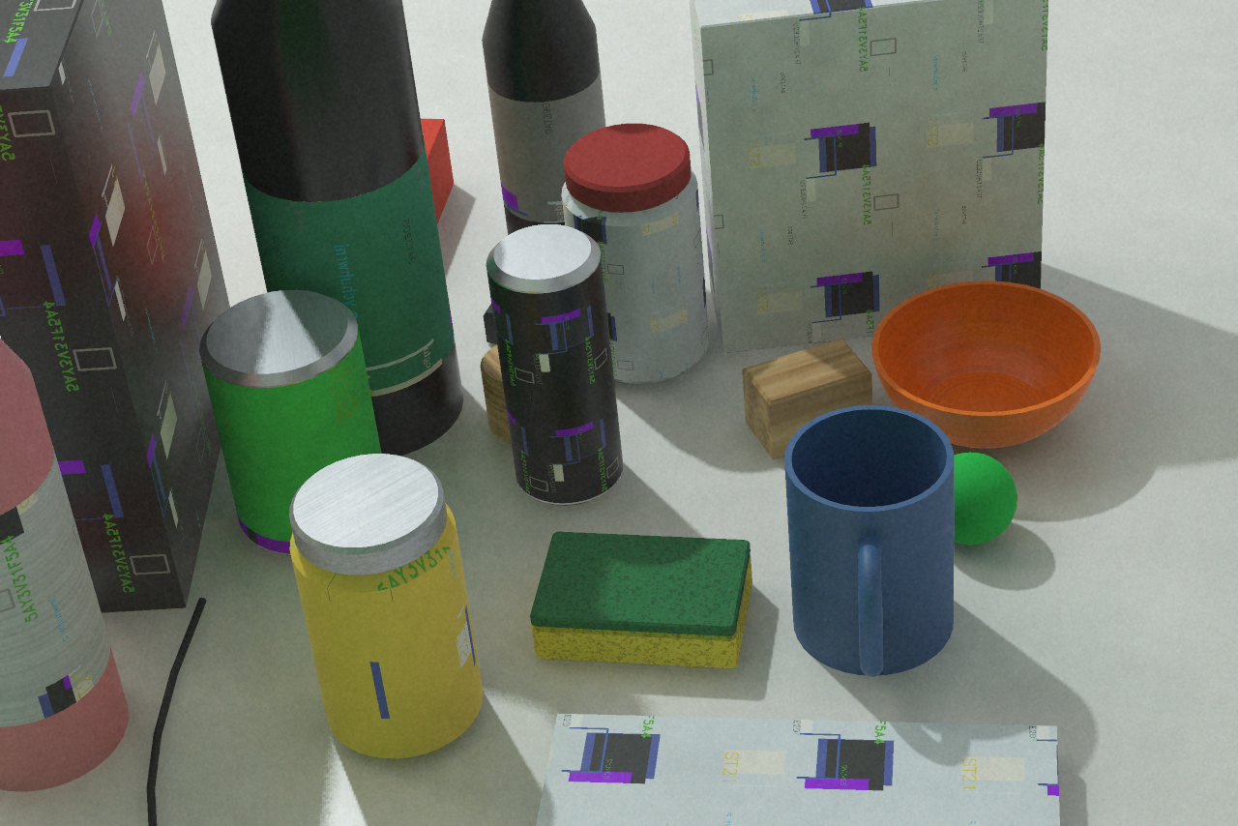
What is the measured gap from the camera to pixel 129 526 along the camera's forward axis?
3.663ft

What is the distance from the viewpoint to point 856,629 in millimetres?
1059

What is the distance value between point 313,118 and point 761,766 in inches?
13.96

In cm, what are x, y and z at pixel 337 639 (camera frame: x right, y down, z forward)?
(-11.7, 9.4, 101.3)

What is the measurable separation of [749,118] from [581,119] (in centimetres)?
12.5

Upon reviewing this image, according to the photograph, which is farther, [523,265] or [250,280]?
[250,280]

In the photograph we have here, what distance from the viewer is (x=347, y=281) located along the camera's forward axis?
3.799ft

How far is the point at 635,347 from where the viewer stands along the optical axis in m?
1.235

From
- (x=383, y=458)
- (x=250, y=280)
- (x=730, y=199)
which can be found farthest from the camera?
(x=250, y=280)

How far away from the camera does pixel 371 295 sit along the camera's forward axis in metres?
1.165

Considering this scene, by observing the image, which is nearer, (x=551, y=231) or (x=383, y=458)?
(x=383, y=458)

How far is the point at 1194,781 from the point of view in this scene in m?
1.010

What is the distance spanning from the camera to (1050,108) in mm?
1435

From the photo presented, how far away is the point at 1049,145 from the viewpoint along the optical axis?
140.3cm

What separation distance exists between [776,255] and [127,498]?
0.350 metres

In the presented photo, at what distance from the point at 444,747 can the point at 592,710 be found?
0.219ft

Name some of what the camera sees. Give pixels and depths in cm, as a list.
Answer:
- ball (981,498): 110.9 cm
- mug (870,556): 101.2 cm

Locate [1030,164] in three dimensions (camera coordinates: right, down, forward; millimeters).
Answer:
(205, -124, 1215)
